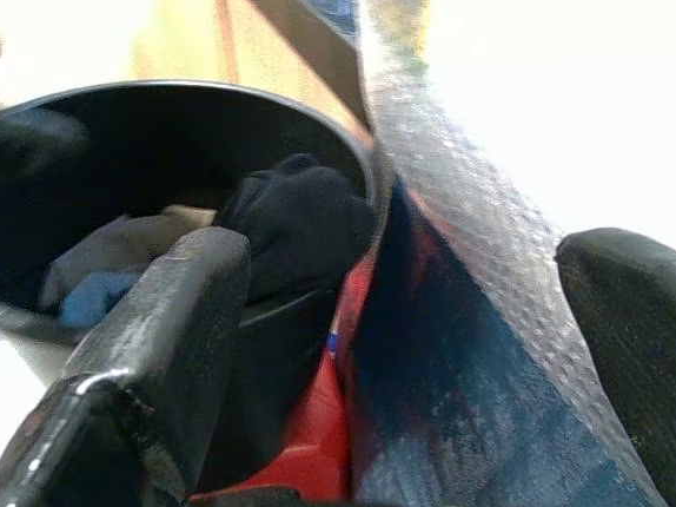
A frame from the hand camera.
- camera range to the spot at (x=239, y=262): 8.8 centimeters
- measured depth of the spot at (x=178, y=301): 6.5 centimeters
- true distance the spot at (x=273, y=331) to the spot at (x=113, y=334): 18.6 centimeters
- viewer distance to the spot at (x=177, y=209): 46.4 centimeters
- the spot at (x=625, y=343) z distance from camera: 8.2 centimeters
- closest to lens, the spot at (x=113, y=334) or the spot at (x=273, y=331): The spot at (x=113, y=334)
